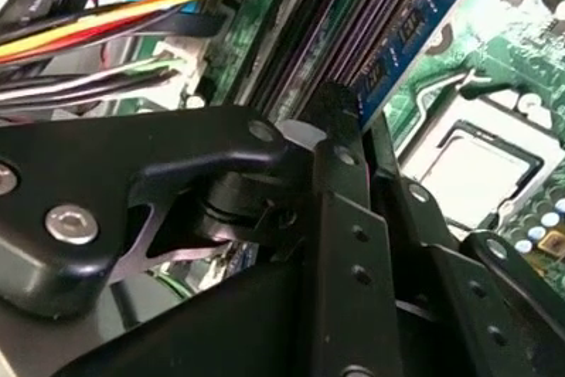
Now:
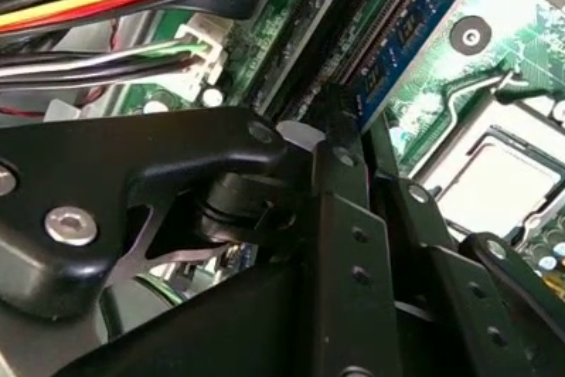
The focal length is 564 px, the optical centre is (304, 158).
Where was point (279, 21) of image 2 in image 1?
[253, 31]
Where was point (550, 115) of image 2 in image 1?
[515, 108]
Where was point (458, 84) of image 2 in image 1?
[425, 82]
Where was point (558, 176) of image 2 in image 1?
[527, 164]
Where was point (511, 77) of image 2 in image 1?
[475, 73]
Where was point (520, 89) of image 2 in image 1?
[484, 85]
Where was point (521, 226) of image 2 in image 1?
[496, 212]
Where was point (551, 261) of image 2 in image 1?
[527, 244]
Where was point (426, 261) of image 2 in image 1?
on the gripper
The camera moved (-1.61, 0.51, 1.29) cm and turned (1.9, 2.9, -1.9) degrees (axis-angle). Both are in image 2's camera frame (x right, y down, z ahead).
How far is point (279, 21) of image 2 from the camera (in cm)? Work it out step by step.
In image 1: (253, 31)
Lens distortion: small
With the camera's turn undone = (253, 31) rotated by (-1.9, -2.9, 1.9) degrees = (228, 48)
Parallax in x = 228 − 279 = -51 px
Pixels from centre = 228 − 304 = -76 px
Depth = (focal length × move right − pixels from centre × move ahead) / parallax = (564 × (-1.61) − (-76) × 1.29) / (-51) = (-908.04 − (-98.04)) / (-51) = -810 / (-51) = 15.9 cm
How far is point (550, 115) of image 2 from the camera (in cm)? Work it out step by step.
In image 1: (515, 108)
Lens distortion: small
With the camera's turn undone = (515, 108) rotated by (-1.9, -2.9, 1.9) degrees = (484, 134)
Parallax in x = 484 − 550 = -66 px
Pixels from centre = 484 − 304 = 180 px
Depth = (focal length × move right − pixels from centre × move ahead) / parallax = (564 × (-1.61) − 180 × 1.29) / (-66) = (-908.04 − 232.2) / (-66) = -1140.24 / (-66) = 17.3 cm
